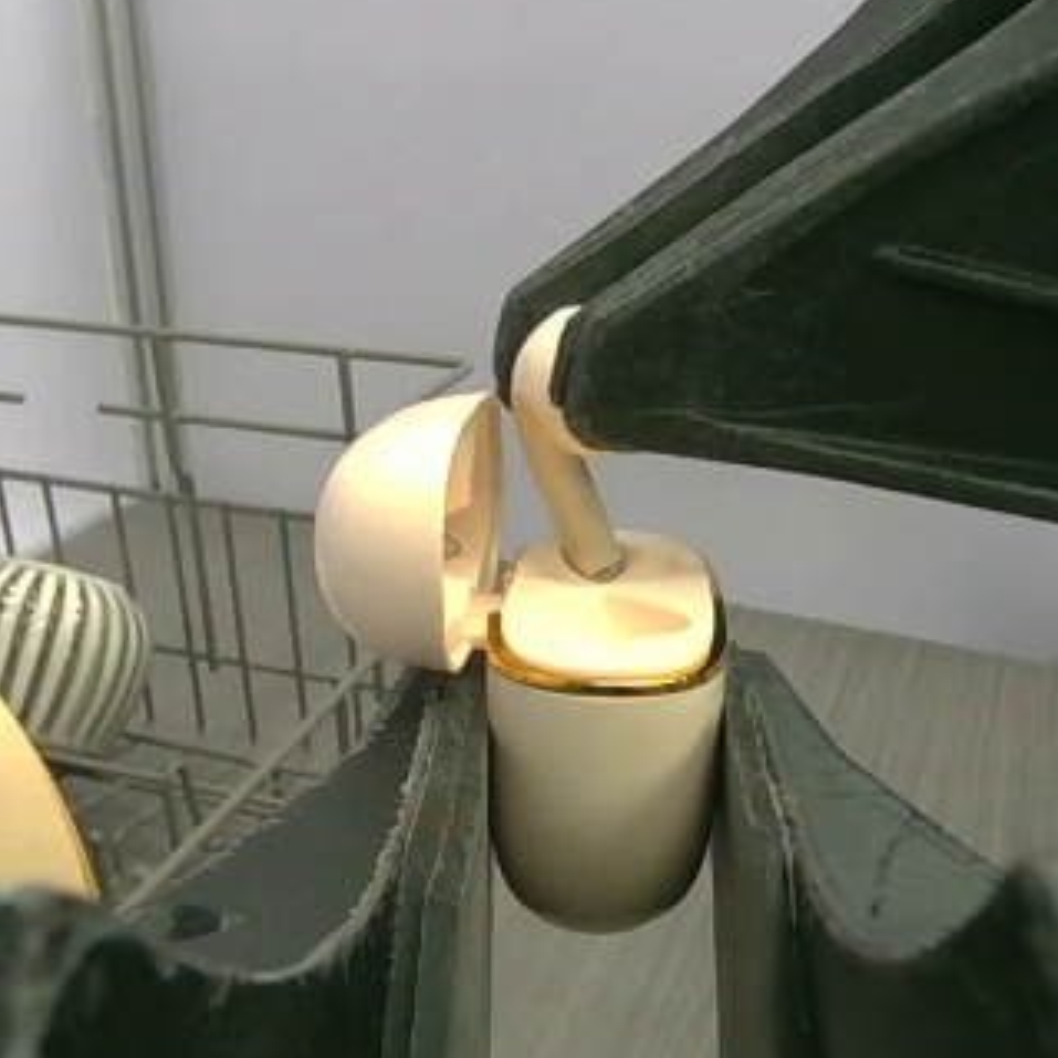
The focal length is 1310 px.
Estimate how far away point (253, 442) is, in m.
1.000
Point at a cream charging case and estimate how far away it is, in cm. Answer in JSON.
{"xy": [601, 664], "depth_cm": 11.7}
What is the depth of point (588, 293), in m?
0.145
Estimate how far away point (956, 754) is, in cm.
70.2
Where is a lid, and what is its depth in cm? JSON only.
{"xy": [409, 509], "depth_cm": 12.2}
